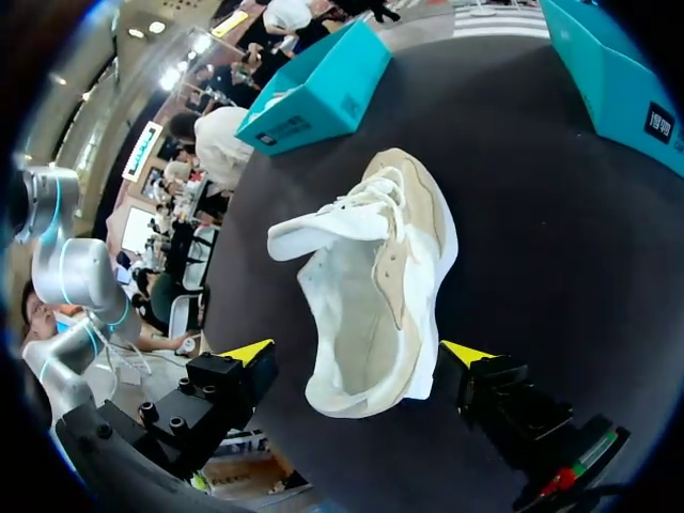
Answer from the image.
[INFO] distance camera to the spot at (321, 152): 0.430m
[INFO] dist the spot at (321, 152) to the spot at (420, 81): 0.254m
[INFO] the spot at (283, 87) camera depth: 0.547m
[INFO] the spot at (403, 183) z-depth: 0.186m
[INFO] the spot at (491, 192) camera depth: 0.211m
[INFO] the spot at (211, 133) depth: 0.776m
